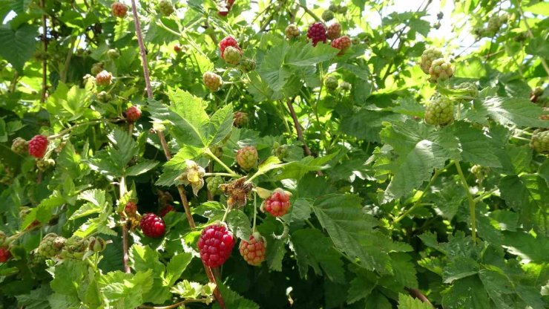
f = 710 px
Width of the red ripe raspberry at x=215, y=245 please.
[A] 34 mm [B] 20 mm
B
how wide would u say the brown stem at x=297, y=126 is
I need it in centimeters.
0.4 cm
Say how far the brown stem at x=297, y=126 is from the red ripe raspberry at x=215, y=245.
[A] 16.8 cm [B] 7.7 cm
A
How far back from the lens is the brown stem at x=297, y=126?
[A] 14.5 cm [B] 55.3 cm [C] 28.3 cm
B
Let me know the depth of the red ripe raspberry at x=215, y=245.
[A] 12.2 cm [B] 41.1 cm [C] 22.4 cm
B
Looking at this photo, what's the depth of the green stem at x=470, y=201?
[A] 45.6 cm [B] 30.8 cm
A
